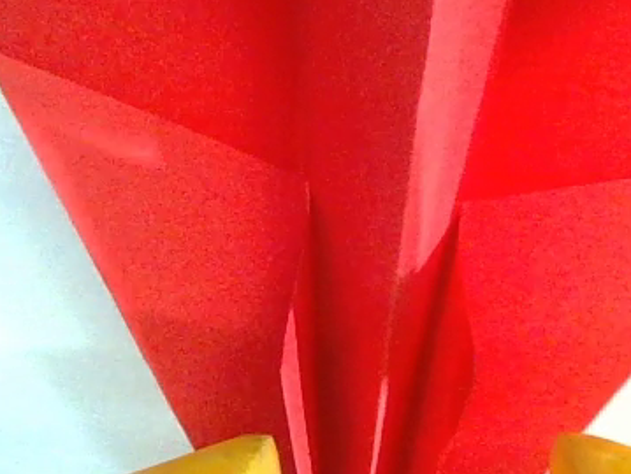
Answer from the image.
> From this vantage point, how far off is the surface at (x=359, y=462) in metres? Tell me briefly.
0.10 m.
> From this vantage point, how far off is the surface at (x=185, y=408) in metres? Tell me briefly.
0.10 m.
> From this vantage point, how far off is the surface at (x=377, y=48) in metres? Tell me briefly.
0.10 m.
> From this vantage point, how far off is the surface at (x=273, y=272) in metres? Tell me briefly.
0.10 m.
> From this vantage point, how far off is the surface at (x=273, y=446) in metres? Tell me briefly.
0.09 m.
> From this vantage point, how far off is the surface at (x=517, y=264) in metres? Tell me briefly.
0.10 m.
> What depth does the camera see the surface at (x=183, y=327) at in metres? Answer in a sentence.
It's roughly 0.10 m from the lens.
